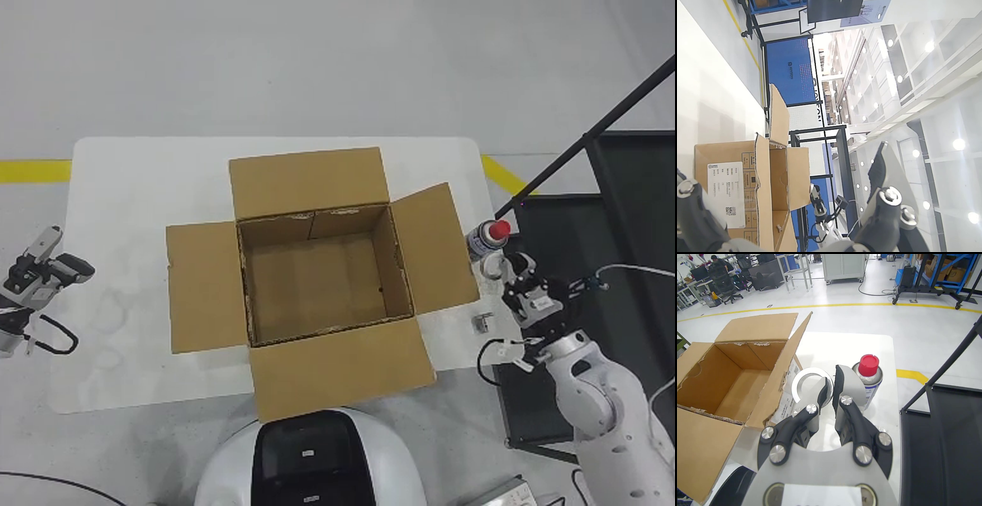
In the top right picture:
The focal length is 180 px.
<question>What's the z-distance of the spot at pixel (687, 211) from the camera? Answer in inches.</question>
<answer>It's roughly 2.4 in from the lens.</answer>
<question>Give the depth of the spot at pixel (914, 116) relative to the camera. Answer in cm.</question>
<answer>About 530.1 cm.</answer>
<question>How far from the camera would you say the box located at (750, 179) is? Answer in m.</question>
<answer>Looks like 0.331 m.</answer>
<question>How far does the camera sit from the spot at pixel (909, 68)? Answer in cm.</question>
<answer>I'd say 506.2 cm.</answer>
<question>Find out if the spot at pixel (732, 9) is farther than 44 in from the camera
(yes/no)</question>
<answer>Yes.</answer>
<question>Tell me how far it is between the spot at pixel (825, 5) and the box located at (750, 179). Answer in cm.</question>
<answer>My estimate is 304.6 cm.</answer>
